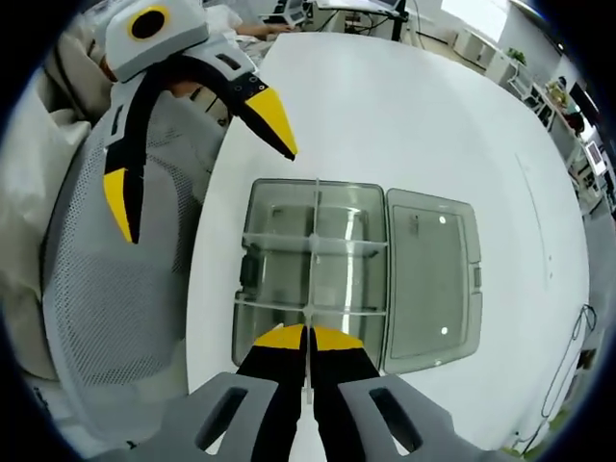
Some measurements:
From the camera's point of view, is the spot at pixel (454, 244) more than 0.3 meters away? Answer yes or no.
no

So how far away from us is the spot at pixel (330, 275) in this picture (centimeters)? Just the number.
19

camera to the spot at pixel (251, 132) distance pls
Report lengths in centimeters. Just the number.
25

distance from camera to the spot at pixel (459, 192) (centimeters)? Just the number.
21

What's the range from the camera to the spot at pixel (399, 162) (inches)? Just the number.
9

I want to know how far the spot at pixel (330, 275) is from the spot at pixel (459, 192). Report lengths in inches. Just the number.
8

